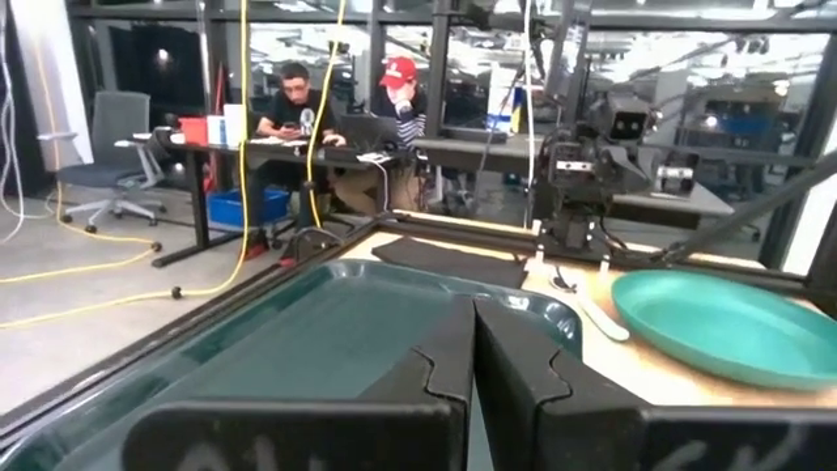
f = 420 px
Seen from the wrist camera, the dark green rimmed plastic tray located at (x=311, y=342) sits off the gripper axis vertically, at 200 mm down.
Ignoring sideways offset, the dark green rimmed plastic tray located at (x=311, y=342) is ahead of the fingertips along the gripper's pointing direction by 289 mm.
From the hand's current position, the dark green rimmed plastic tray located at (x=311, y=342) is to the left.
